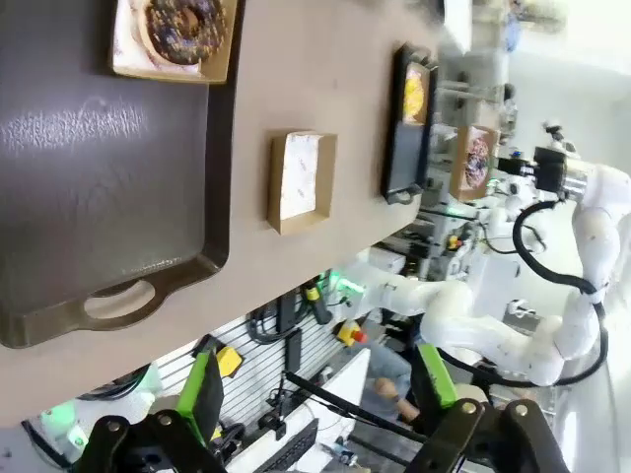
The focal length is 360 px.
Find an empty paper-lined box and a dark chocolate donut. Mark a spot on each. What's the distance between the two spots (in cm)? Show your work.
Empty paper-lined box: pixel (302, 179), depth ≈ 55.5 cm
Dark chocolate donut: pixel (182, 25), depth ≈ 26.6 cm
Difference in the image plane ≈ 14.0 cm
Depth difference = 55.5 − 26.6 = 28.9 cm
Total distance = √(difference in the image plane² + depth difference²) = √(14.0² + 28.9²) = 32.1 cm
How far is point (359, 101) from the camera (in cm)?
63.8
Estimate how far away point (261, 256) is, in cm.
52.2
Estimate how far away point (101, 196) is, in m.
0.291
